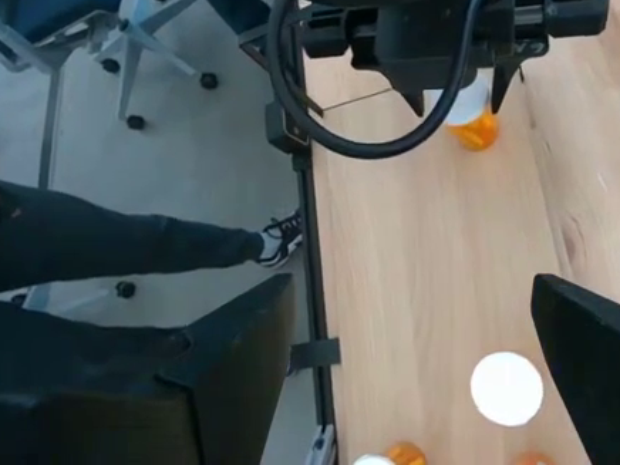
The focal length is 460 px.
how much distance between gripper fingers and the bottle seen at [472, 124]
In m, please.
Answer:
0.277 meters
